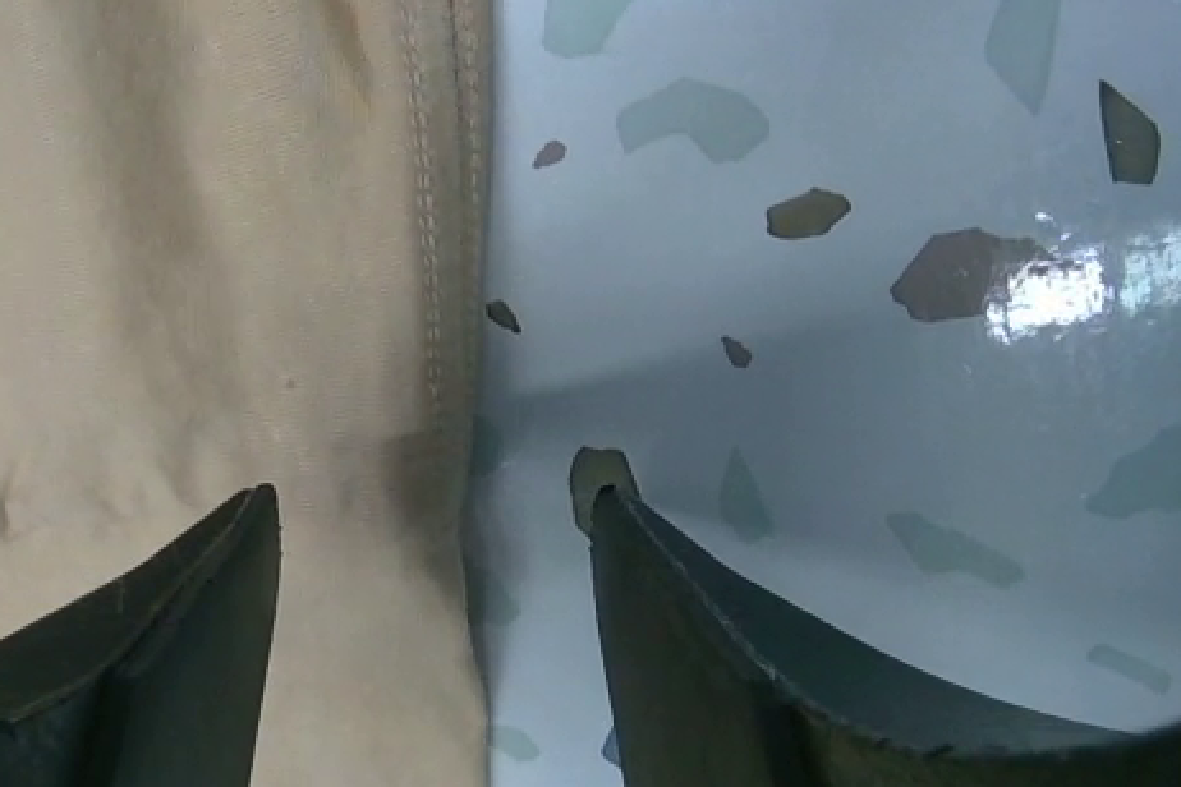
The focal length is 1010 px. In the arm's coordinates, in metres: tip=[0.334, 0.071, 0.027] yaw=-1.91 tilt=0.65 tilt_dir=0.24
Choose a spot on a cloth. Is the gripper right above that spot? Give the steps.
Cloth: pixel (44, 98)
Spot straight below the gripper: (473, 471)
Error right in the image ~ -0.074 m
Error up in the image ~ 0.058 m
Image right, in the arm's axes = (cos(yaw), sin(yaw)) = (cos(-1.91), sin(-1.91)) = (-0.333, -0.943)
Image up, in the arm's axes = (-sin(yaw), cos(yaw)) = (0.943, -0.333)
Move = error right * image right + error up * image up = -0.074 * (-0.333, -0.943) + 0.058 * (0.943, -0.333) = (0.079, 0.050) m
Goal = tip + move = (0.334, 0.071) + (0.079, 0.050) = (0.413, 0.121) m
Length of the move = sqrt(0.079**2 + 0.050**2) = 0.093 m
Lined up (within 0.02 m)? 0.093 >= 0.02, so no
